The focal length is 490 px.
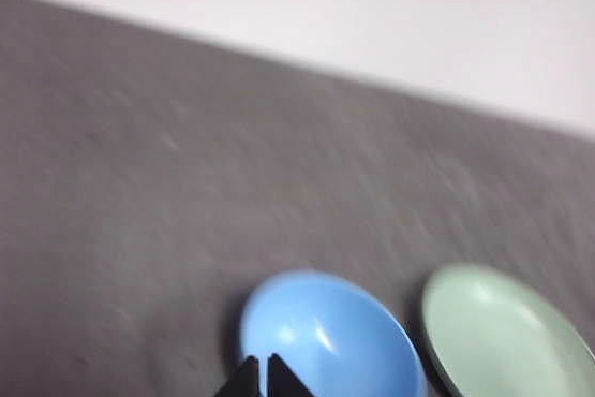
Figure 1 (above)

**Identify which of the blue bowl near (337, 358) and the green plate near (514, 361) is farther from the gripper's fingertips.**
green plate

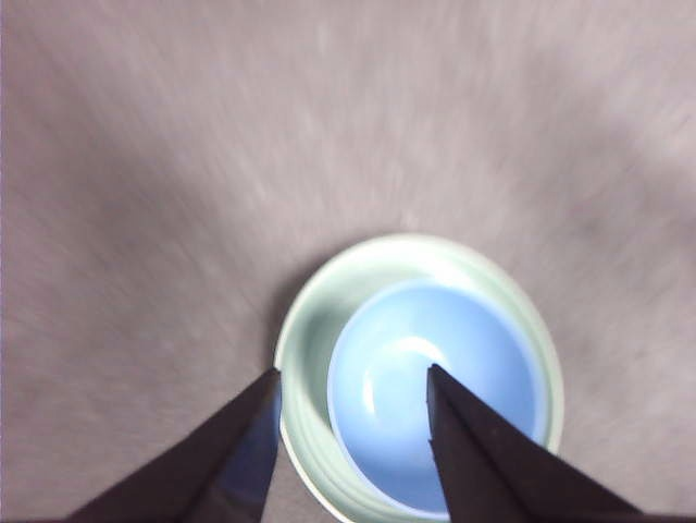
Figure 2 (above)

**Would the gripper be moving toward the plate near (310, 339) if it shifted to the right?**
No.

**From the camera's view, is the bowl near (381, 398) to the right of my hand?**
Yes.

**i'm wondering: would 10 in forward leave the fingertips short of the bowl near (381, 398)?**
No.

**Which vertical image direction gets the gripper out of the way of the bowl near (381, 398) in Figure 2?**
up

